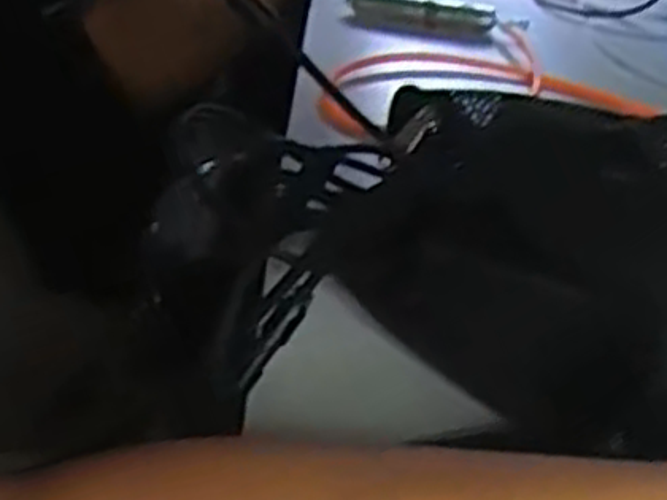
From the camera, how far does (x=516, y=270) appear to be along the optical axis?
423mm

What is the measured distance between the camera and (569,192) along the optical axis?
1.405 ft

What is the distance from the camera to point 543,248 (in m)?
0.424

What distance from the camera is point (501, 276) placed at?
0.424 m

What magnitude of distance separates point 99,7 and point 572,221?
1.817 feet

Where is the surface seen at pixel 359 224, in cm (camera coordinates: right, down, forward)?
(1.2, -1.1, 44.9)

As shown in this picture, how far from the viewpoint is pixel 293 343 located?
0.405 meters

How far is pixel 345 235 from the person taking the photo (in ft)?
1.474

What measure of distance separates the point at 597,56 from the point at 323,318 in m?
0.410

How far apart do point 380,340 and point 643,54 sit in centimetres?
43.4

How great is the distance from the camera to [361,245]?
0.447 metres

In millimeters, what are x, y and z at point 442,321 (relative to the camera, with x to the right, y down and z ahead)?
(45, 29, 425)

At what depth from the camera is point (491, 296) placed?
42.4 centimetres

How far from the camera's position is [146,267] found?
2.675 ft

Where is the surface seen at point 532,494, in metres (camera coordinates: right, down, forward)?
(0.050, 0.062, 0.256)
